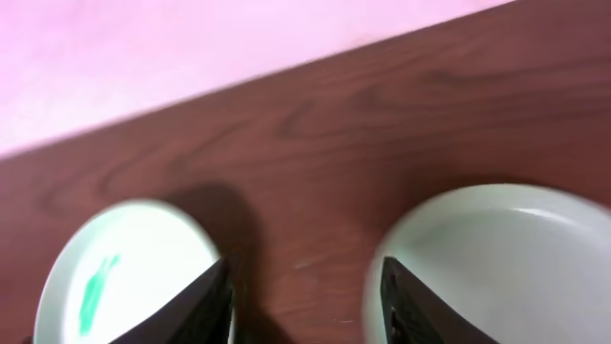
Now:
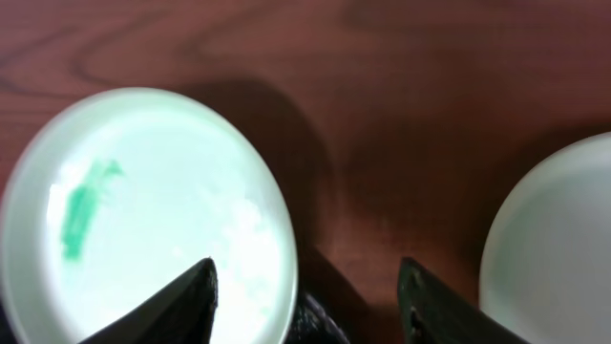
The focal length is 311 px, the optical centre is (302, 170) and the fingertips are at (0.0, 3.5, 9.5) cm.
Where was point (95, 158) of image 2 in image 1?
[105, 255]
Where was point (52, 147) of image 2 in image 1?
[76, 250]
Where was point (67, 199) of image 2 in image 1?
[85, 287]
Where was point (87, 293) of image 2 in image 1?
out of view
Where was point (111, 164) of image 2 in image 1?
[113, 259]
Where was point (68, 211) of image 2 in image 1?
[85, 296]
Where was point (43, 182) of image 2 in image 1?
[68, 275]
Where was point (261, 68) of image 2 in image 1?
[223, 174]
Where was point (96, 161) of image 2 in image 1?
[106, 258]
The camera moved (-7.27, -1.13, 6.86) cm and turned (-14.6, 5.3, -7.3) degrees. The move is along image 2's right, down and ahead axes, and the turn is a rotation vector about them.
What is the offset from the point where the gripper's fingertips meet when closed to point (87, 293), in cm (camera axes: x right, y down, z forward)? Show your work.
Same point in image 1: out of view, so can't triangulate
Estimated depth ≈ 18.4 cm
Right of the camera ≈ -12.9 cm
Down from the camera ≈ 7.4 cm
Offset = (right, down, depth) - fingertips = (-12.9, 7.4, 18.4) - (0.0, 3.5, 9.5) = (-12.9, 3.9, 8.9) cm
Between the fingers? no
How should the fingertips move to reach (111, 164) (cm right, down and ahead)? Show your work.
Same point in image 1: (113, 259)
Lens distortion: small
Without the rotation = (113, 259) rotated by (14.6, -5.3, 7.3) degrees = (73, 153)
Disparity in x = 73 - 111 = -38 px
Pixels from centre = 73 - 302 = -229 px
Depth = (focal length × move right - pixels from centre × move ahead) / disparity = (311 × (-7.27) - (-229) × 6.86) / (-38) = (-2260.97 - (-1570.94)) / (-38) = -690.03 / (-38) = 18.2 cm
Right of the camera = (x - centre x) × depth / focal length = (111 - 302) × 18.2 / 311 = -11.2 cm
Down from the camera = (y - centre y) × depth / focal length = (164 - 170) × 18.2 / 311 = -0.4 cm
Offset = (right, down, depth) - fingertips = (-11.2, -0.4, 18.2) - (0.0, 3.5, 9.5) = (-11.2, -3.9, 8.7) cm
Between the fingers? no
